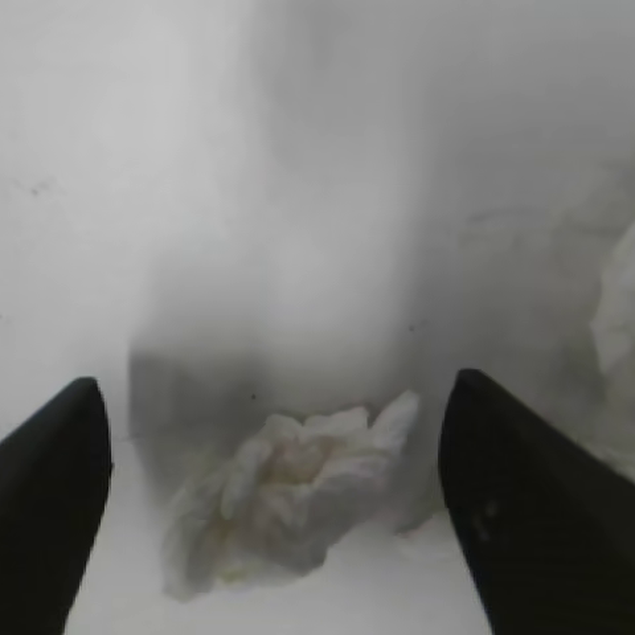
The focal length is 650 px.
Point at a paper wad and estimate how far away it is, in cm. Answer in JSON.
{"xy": [287, 496], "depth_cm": 12.7}
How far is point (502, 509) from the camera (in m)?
0.10
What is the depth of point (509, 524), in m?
0.09
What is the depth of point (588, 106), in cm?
10.8
